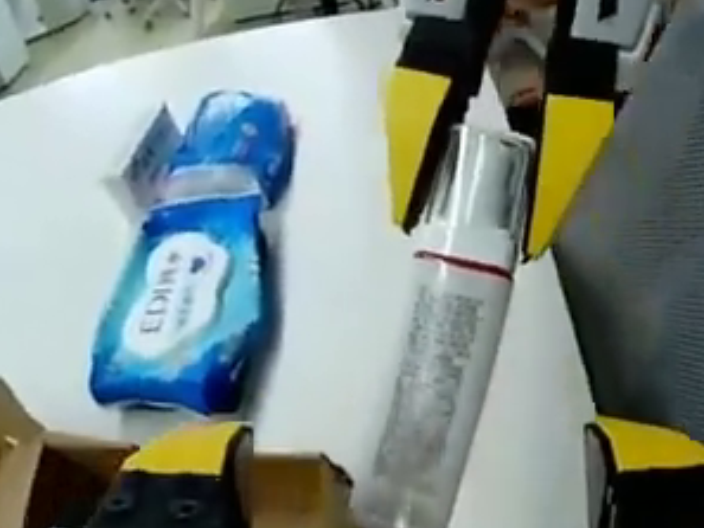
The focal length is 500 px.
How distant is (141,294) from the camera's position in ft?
1.110

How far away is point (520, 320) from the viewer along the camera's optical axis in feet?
1.021

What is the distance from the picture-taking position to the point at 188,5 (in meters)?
3.052

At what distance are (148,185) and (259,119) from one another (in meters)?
0.122

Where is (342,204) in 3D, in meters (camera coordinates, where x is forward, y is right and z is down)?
(0.413, -0.008, -0.049)

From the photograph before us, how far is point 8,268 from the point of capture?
44.5 cm

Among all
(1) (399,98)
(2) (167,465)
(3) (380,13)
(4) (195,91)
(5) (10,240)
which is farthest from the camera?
(3) (380,13)

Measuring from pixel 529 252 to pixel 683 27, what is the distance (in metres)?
0.212

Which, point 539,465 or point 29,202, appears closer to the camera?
point 539,465

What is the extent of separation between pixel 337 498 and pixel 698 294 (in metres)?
0.208

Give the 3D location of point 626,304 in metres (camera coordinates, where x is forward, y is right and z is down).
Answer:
(0.276, 0.168, 0.029)

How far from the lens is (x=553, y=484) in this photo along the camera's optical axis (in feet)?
0.785

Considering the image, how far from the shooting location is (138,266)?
35.8 centimetres

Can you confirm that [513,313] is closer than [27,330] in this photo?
Yes

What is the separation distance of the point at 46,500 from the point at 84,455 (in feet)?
0.115

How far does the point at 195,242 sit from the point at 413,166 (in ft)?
0.860

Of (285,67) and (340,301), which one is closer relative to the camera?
(340,301)

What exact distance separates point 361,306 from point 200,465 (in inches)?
9.92

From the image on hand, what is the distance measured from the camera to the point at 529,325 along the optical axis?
30.7cm

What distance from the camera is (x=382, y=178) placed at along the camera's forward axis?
425 millimetres

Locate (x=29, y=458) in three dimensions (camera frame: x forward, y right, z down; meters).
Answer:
(0.208, -0.171, 0.105)

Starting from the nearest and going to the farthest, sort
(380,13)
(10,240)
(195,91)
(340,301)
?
(340,301)
(10,240)
(195,91)
(380,13)

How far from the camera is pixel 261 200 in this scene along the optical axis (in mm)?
399
